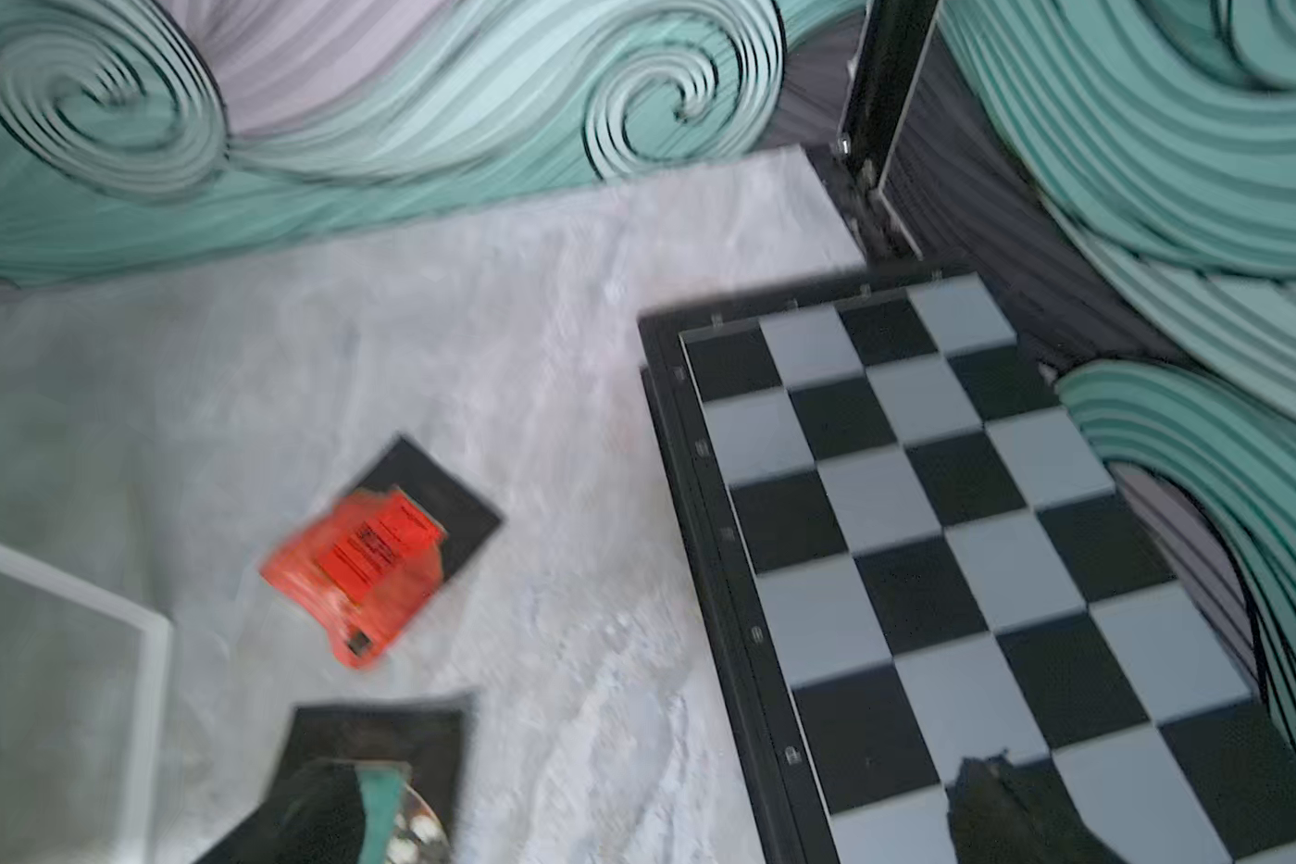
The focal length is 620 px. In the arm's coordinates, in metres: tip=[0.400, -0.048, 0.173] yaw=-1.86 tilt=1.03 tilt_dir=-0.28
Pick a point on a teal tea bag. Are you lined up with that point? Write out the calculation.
Teal tea bag: pixel (405, 813)
Where the gripper would land, going straight down: (653, 836)
Offset right in the picture ≈ -0.094 m
Offset up in the picture ≈ 0.005 m
Picture right, in the arm's axes = (cos(yaw), sin(yaw)) = (cos(-1.86), sin(-1.86)) = (-0.285, -0.958)
Picture up, in the arm's axes = (-sin(yaw), cos(yaw)) = (0.958, -0.285)
Move = offset right * picture right + offset up * picture up = -0.094 * (-0.285, -0.958) + 0.005 * (0.958, -0.285) = (0.032, 0.089) m
New position = tip + move = (0.400, -0.048) + (0.032, 0.089) = (0.432, 0.041) m
Length of the move = sqrt(0.032^2 + 0.089^2) = 0.095 m
Lined up (within 0.02 m)? 0.095 >= 0.02, so no
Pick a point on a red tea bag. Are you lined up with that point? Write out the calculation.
Red tea bag: pixel (376, 562)
Where the gripper would land, going straight down: (653, 836)
Offset right in the picture ≈ -0.129 m
Offset up in the picture ≈ 0.099 m
Picture right, in the arm's axes = (cos(yaw), sin(yaw)) = (cos(-1.86), sin(-1.86)) = (-0.285, -0.958)
Picture up, in the arm's axes = (-sin(yaw), cos(yaw)) = (0.958, -0.285)
Move = offset right * picture right + offset up * picture up = -0.129 * (-0.285, -0.958) + 0.099 * (0.958, -0.285) = (0.132, 0.095) m
New position = tip + move = (0.400, -0.048) + (0.132, 0.095) = (0.532, 0.047) m
Length of the move = sqrt(0.132^2 + 0.095^2) = 0.163 m
Lined up (within 0.02 m)? 0.163 >= 0.02, so no
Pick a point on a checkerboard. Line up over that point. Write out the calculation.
Checkerboard: pixel (943, 516)
Where the gripper would land, going straight down: (653, 836)
Offset right in the picture ≈ 0.124 m
Offset up in the picture ≈ 0.111 m
Picture right, in the arm's axes = (cos(yaw), sin(yaw)) = (cos(-1.86), sin(-1.86)) = (-0.285, -0.958)
Picture up, in the arm's axes = (-sin(yaw), cos(yaw)) = (0.958, -0.285)
Move = offset right * picture right + offset up * picture up = 0.124 * (-0.285, -0.958) + 0.111 * (0.958, -0.285) = (0.071, -0.150) m
New position = tip + move = (0.400, -0.048) + (0.071, -0.150) = (0.471, -0.198) m
Length of the move = sqrt(0.071^2 + (-0.150)^2) = 0.166 m
Lined up already (within 0.02 m)? 0.166 >= 0.02, so no
